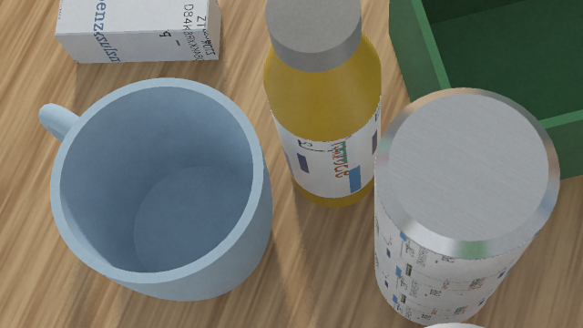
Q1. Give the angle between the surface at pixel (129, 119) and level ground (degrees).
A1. 88 degrees

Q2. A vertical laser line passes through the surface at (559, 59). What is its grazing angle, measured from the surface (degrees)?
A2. 90 degrees

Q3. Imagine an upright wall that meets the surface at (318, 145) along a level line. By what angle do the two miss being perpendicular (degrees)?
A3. 90 degrees

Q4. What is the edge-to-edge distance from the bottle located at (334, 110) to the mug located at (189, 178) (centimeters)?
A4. 0.9 centimetres

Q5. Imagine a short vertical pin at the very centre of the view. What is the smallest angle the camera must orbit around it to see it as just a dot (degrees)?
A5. 21 degrees

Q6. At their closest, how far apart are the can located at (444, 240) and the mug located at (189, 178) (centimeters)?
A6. 4.3 centimetres

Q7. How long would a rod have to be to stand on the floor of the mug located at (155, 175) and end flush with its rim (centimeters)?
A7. 7.3 centimetres

